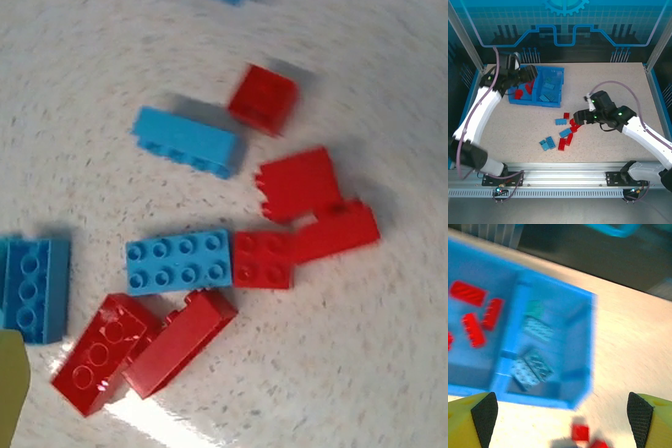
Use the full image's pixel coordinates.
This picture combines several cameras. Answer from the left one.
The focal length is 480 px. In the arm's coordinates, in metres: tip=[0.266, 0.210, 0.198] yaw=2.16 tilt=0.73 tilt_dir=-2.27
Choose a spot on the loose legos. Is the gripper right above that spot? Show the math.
Loose legos: pixel (178, 260)
Where the gripper would land: (318, 311)
Gap right in the picture: about -0.076 m
Gap up in the picture: about 0.028 m
Picture right, in the arm's axes = (cos(yaw), sin(yaw)) = (cos(2.16), sin(2.16)) = (-0.556, 0.831)
Picture up, in the arm's axes = (-sin(yaw), cos(yaw)) = (-0.831, -0.556)
Move = gap right * picture right + gap up * picture up = -0.076 * (-0.556, 0.831) + 0.028 * (-0.831, -0.556) = (0.019, -0.079) m
Goal = tip + move = (0.266, 0.210) + (0.019, -0.079) = (0.285, 0.131) m
Distance to move = sqrt(0.019^2 + (-0.079)^2) = 0.081 m
Lined up (within 0.02 m)? 0.081 >= 0.02, so no
